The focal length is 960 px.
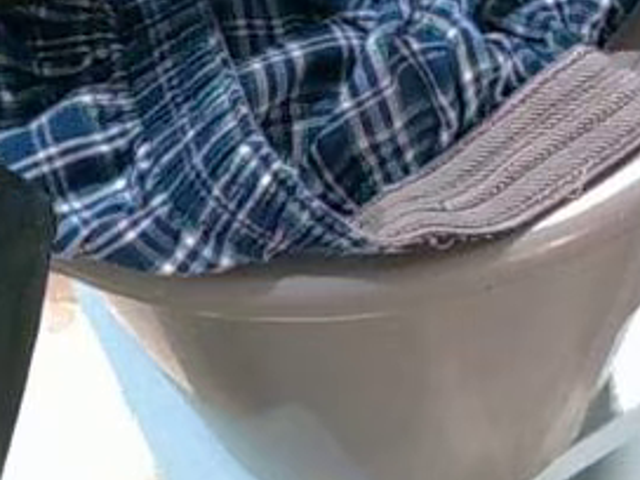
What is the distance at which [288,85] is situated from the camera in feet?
0.750

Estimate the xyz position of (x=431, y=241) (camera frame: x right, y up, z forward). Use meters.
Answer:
(0.024, 0.000, 0.211)

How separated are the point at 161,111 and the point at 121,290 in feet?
0.144

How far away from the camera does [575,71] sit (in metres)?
0.239

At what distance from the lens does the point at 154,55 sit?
0.241 metres

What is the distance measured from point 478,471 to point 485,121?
20.5 centimetres

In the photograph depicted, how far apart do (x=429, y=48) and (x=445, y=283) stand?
60mm

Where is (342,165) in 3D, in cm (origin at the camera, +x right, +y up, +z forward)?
(0.5, 1.7, 22.4)

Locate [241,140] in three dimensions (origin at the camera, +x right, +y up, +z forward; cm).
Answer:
(-1.7, 2.2, 20.8)

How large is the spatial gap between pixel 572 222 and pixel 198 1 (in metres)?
0.111

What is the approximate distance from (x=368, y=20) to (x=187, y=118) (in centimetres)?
5.6

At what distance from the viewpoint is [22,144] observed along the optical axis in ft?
0.741

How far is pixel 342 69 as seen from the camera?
0.233 meters

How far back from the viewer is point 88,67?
250mm

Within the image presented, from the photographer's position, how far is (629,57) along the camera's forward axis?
9.71 inches

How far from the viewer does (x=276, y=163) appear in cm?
20.5

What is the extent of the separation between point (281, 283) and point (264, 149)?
30mm

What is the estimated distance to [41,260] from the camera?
10.2 centimetres
